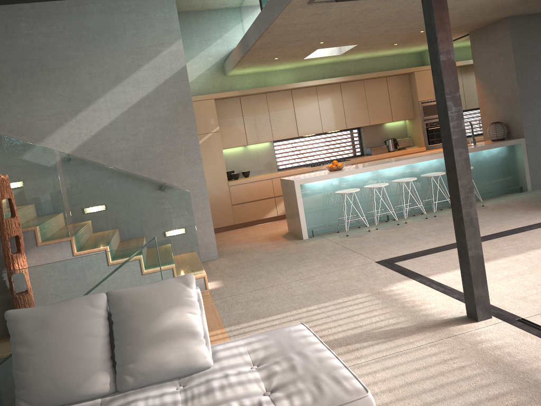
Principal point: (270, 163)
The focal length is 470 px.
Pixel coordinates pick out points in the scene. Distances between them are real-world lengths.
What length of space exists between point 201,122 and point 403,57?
4801 mm

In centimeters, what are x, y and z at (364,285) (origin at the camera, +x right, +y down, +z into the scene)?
(91, 118, 452)

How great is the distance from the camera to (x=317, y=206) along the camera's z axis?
718 centimetres

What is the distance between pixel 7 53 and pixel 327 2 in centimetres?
411

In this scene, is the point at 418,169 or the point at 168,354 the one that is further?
the point at 418,169

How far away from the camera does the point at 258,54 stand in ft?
24.8

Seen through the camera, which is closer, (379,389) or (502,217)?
(379,389)

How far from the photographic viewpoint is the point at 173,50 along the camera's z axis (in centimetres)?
649

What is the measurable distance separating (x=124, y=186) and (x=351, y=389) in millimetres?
3693

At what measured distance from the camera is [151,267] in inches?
121

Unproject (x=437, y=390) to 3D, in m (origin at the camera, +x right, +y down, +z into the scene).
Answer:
(0.93, 1.26, 2.59)

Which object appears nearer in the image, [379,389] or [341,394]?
[341,394]

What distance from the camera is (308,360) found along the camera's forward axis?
231cm

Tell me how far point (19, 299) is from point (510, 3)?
713cm

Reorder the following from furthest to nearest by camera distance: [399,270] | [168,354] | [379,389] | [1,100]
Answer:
[1,100] → [399,270] → [379,389] → [168,354]

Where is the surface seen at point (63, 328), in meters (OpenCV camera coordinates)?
(-1.03, 0.81, 2.31)

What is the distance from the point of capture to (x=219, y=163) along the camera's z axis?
8.70 m

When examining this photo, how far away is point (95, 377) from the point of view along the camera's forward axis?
2.30 meters

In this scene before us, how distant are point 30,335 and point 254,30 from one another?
16.8 ft

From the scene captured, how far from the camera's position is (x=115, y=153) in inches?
248

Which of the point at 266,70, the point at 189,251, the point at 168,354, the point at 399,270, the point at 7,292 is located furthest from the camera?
the point at 266,70

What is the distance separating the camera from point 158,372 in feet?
7.70

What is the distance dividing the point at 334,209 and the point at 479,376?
461cm
